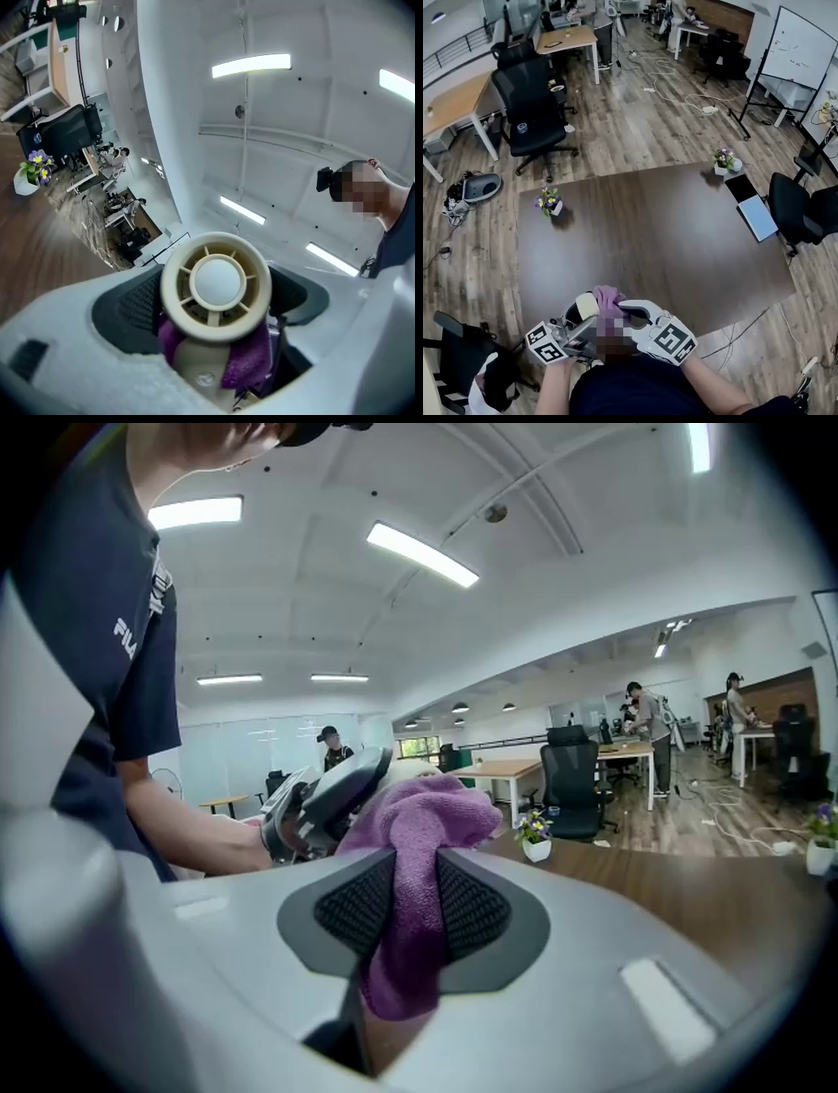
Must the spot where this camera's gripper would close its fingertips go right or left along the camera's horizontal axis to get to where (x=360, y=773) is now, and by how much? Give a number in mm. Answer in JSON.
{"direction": "left", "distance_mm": 29}

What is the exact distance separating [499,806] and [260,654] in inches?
223.66

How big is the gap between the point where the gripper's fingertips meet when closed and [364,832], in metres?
0.03

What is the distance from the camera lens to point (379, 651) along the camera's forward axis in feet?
14.71

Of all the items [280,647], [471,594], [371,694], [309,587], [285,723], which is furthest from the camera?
[371,694]

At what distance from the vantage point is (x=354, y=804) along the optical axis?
0.13 metres

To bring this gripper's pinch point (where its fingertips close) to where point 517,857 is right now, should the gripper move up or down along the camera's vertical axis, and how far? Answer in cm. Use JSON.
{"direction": "down", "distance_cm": 29.3}

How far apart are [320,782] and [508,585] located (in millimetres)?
3873

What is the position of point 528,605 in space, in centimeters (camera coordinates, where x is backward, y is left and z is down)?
(-234.9, -164.7, -216.8)

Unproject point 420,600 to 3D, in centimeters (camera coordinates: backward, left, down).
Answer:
(-305.2, -4.4, -268.7)

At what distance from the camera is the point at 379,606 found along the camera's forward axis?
10.203 ft

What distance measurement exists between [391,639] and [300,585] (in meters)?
2.25

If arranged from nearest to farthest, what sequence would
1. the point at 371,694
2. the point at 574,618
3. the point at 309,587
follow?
the point at 574,618
the point at 309,587
the point at 371,694

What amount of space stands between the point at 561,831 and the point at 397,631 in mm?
4395

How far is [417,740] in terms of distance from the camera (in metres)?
6.71

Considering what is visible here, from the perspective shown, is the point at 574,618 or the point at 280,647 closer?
the point at 574,618

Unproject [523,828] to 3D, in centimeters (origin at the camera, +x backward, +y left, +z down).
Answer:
(-52.1, -30.8, 23.1)

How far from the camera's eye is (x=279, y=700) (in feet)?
14.01

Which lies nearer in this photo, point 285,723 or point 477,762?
point 477,762

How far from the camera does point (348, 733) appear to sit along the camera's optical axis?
17.355ft

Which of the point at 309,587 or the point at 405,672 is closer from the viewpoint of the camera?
the point at 309,587

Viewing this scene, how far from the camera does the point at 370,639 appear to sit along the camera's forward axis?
396.6 centimetres

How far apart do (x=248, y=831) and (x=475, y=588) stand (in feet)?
12.94

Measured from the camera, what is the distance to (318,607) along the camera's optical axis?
109.69 inches

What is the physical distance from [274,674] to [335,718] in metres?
1.96

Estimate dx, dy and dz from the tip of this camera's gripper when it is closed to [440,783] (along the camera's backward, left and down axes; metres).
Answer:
(-0.016, -0.021, -0.032)

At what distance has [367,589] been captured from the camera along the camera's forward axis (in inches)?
105.18
